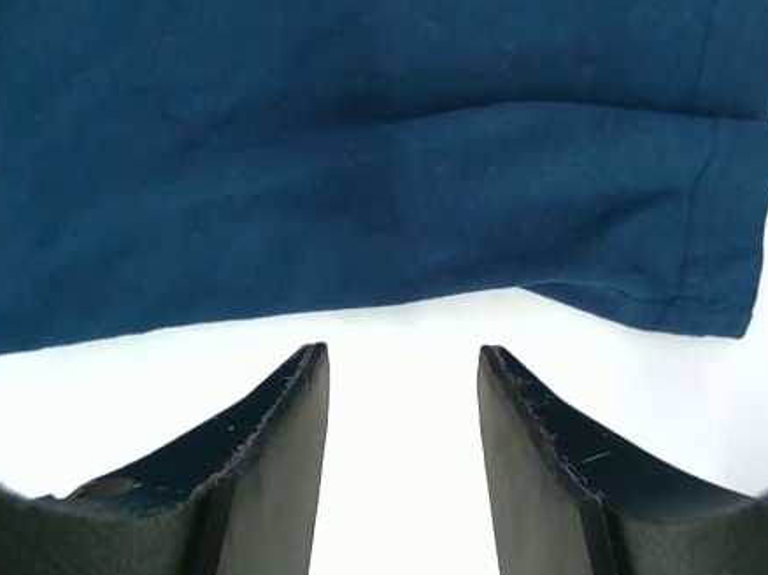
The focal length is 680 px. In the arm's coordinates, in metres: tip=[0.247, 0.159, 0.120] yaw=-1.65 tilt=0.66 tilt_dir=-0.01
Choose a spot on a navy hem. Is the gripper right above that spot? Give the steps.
Navy hem: pixel (365, 191)
Going straight down, the gripper lands at: (425, 252)
Gap right in the picture ≈ -0.021 m
Gap up in the picture ≈ 0.023 m
Picture right, in the arm's axes = (cos(yaw), sin(yaw)) = (cos(-1.65), sin(-1.65)) = (-0.079, -0.997)
Picture up, in the arm's axes = (-sin(yaw), cos(yaw)) = (0.997, -0.079)
Move = gap right × picture right + gap up × picture up = -0.021 × (-0.079, -0.997) + 0.023 × (0.997, -0.079) = (0.025, 0.019) m
Goal = tip + move = (0.247, 0.159) + (0.025, 0.019) = (0.272, 0.178) m
Distance to move = √(0.025² + 0.019²) = 0.031 m
Lined up (within 0.02 m)? 0.031 ≥ 0.02, so no
